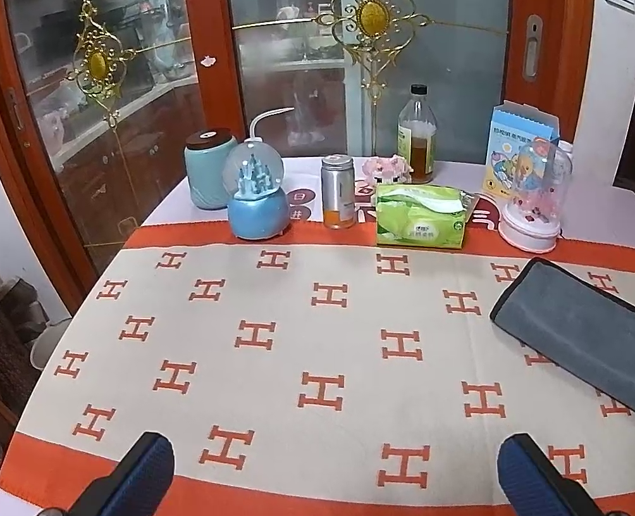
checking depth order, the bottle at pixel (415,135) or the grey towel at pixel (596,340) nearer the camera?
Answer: The grey towel
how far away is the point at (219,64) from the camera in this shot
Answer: 0.800 meters
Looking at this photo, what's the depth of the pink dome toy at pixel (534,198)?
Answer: 0.542 meters
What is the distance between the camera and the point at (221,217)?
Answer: 0.704 meters
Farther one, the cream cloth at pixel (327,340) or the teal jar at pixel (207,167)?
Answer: The teal jar
